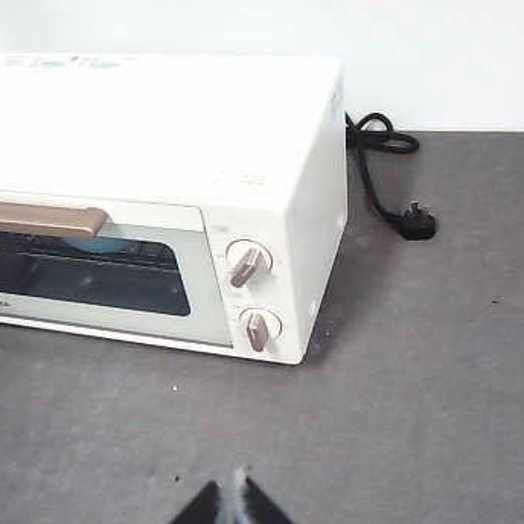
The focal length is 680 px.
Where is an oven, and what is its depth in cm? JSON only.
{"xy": [125, 198], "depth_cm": 51.3}
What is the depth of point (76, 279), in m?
0.619
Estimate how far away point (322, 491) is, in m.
0.561
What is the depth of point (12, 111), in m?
0.607
